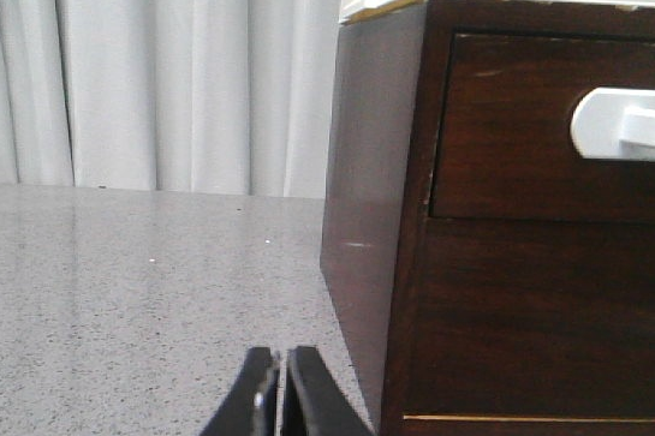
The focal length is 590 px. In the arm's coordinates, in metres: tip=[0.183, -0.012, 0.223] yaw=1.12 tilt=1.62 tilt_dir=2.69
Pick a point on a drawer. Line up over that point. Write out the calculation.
Drawer: pixel (508, 163)
Where the gripper would land: below the picture
Error right in the picture ≈ 0.102 m
Error up in the picture ≈ 0.154 m
Picture right, in the arm's axes = (cos(yaw), sin(yaw)) = (cos(1.12), sin(1.12)) = (0.436, 0.900)
Picture up, in the arm's axes = (-sin(yaw), cos(yaw)) = (-0.900, 0.436)
Move = error right · picture right + error up · picture up = 0.102 · (0.436, 0.900) + 0.154 · (-0.900, 0.436) = (-0.094, 0.159) m
Target = tip + move = (0.183, -0.012) + (-0.094, 0.159) = (0.089, 0.147) m
Length of the move = √((-0.094)² + 0.159²) = 0.185 m
Already lined up (within 0.02 m)? 0.185 ≥ 0.02, so no
